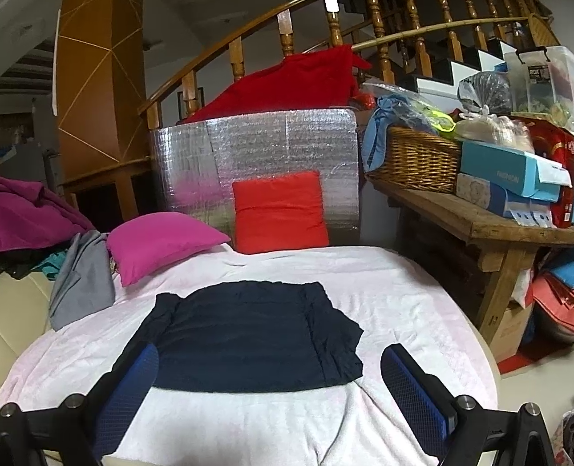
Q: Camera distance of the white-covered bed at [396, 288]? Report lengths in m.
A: approximately 0.734 m
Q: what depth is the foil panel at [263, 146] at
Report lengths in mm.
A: approximately 1234 mm
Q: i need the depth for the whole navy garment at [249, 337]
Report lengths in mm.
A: approximately 493 mm
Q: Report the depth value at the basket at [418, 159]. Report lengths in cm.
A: approximately 83.2 cm
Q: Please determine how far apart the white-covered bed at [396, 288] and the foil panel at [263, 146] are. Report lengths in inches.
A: approximately 34.0 in
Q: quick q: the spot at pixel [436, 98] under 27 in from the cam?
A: no
